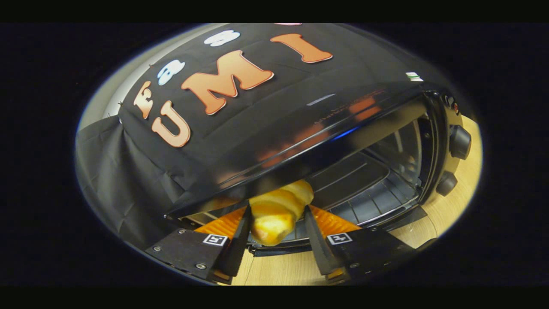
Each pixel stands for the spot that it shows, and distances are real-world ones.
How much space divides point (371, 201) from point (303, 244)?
0.12 metres

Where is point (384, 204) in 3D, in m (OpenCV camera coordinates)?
(0.138, 0.065, 0.133)

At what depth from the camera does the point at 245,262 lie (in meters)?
0.21

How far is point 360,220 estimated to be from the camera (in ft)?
0.46

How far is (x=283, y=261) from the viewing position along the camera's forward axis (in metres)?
0.18

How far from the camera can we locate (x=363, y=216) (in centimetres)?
14.3

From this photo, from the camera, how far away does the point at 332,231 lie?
7.8 centimetres

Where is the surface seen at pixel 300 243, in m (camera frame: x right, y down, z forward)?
(0.033, 0.141, 0.172)

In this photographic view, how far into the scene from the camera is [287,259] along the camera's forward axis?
17.6 cm

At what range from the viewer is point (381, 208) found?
0.13 meters

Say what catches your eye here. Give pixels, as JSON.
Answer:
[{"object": "open toaster oven", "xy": [377, 171]}, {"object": "pale wood-grain tabletop", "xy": [279, 268]}, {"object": "croissant", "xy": [278, 210]}]

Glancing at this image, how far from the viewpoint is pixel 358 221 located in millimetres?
143
